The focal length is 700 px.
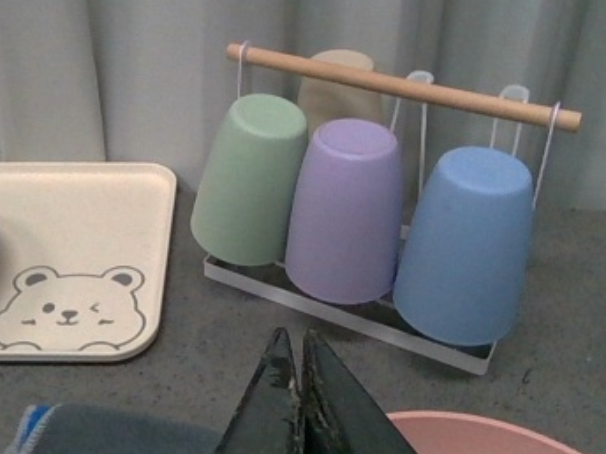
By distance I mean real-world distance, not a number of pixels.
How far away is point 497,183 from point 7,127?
468 mm

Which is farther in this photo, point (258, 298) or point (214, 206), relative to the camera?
point (258, 298)

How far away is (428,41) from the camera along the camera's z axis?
25.79 inches

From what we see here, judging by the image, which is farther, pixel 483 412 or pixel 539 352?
pixel 539 352

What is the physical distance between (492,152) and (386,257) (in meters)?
0.093

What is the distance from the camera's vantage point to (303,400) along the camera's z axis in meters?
0.085

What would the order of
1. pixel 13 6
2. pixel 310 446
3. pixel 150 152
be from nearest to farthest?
pixel 310 446
pixel 13 6
pixel 150 152

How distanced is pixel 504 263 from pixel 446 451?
0.417 ft

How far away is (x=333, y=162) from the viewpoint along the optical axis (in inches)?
16.99

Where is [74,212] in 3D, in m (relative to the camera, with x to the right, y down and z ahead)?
(-0.213, -0.014, 0.636)

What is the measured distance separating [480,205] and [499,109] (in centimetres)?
9.4

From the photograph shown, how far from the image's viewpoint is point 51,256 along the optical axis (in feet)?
1.896

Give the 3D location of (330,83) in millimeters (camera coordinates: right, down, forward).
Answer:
(20, -110, 538)

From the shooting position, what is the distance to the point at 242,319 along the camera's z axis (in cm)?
53.7

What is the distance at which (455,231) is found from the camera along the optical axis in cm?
41.7

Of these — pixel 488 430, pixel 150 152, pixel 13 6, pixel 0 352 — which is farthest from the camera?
pixel 150 152

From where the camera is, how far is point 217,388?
0.477m

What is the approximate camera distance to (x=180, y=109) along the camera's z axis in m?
0.646

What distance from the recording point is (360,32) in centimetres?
61.9

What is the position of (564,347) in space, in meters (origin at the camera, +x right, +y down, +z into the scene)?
(0.187, 0.087, 0.537)

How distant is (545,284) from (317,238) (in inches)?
9.54

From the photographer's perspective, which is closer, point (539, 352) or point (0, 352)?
point (0, 352)

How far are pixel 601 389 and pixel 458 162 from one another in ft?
0.657
